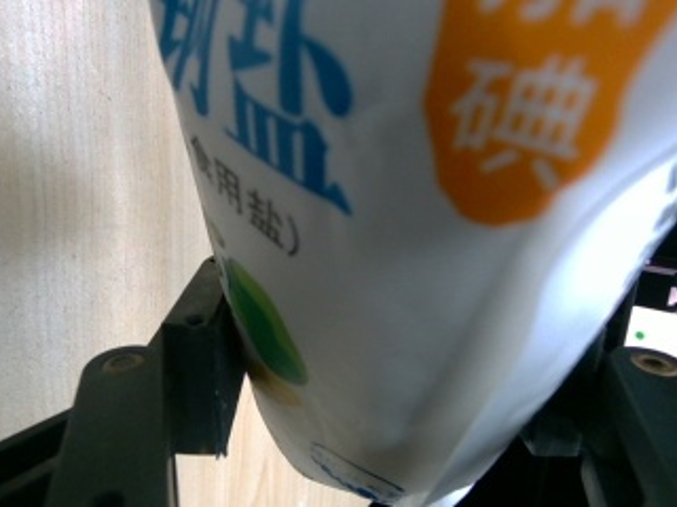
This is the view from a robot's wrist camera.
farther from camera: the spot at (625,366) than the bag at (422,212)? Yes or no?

yes

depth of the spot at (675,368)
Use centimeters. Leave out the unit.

7.0

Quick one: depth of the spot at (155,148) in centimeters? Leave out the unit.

17.2

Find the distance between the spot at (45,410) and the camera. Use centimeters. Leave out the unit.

15.2

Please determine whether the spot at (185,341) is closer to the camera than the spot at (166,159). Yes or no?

yes

